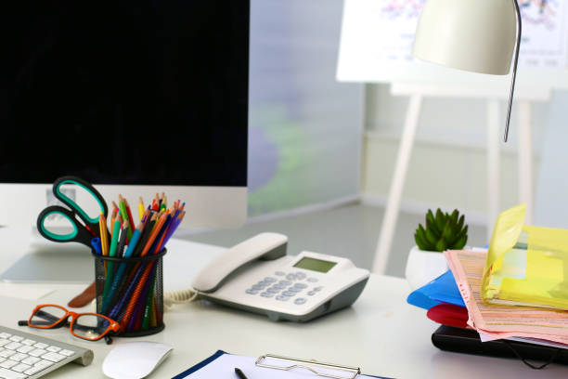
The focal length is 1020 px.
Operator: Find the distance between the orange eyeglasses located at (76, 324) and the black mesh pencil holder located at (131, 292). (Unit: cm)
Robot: They're about 8.3 centimetres apart.
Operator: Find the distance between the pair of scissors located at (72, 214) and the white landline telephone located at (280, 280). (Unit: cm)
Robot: They're about 30.9 centimetres apart.
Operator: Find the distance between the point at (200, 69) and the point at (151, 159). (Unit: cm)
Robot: They're about 14.9 centimetres apart.
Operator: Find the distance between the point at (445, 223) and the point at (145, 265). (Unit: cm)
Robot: They're about 44.9 centimetres apart.
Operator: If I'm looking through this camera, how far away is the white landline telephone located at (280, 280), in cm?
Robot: About 141.3 centimetres from the camera.
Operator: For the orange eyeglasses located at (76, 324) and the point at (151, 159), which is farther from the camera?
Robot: The point at (151, 159).
